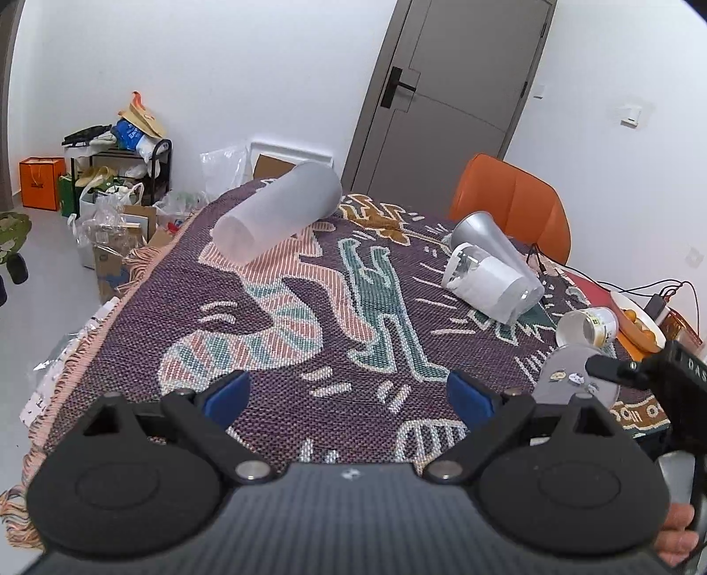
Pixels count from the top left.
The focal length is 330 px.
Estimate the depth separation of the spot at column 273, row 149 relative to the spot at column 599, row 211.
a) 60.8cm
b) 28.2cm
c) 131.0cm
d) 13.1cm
a
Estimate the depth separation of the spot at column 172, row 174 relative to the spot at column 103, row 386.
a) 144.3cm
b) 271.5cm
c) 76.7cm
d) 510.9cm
a
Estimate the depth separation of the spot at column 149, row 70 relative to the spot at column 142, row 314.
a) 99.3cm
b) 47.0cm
a
